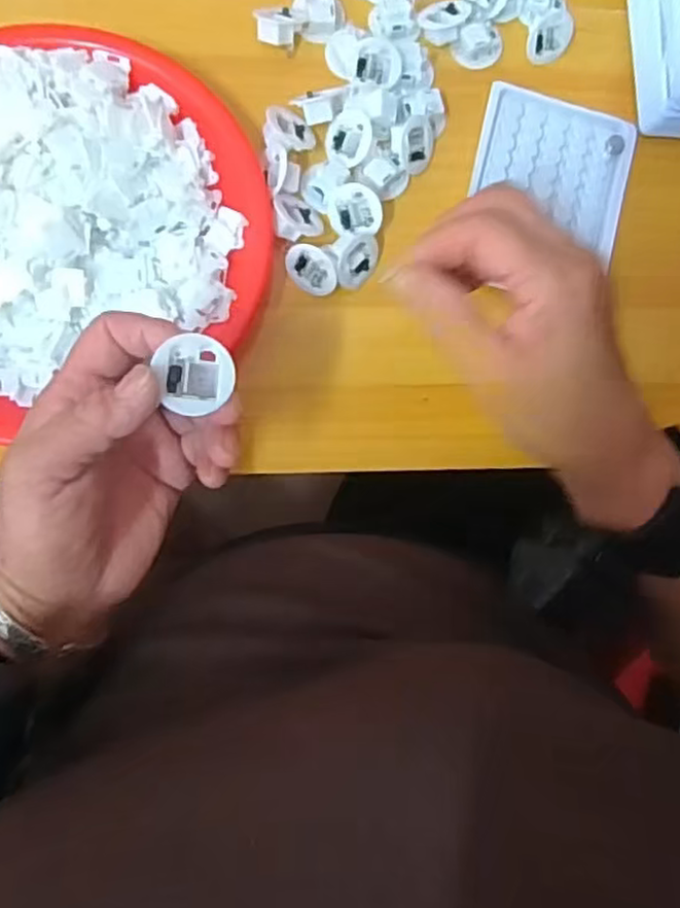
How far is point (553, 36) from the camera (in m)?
0.43
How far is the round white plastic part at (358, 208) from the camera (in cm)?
40.7
